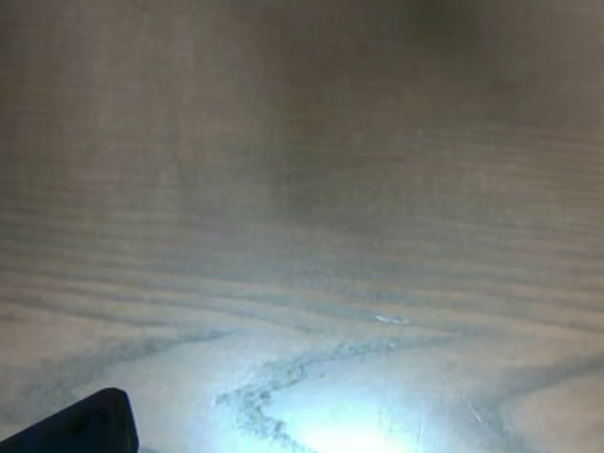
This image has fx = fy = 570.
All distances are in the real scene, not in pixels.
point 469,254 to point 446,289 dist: 21 mm
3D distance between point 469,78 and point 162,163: 151 mm
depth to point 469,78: 271 mm
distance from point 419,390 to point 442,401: 13 mm
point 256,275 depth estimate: 278 mm
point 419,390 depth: 274 mm
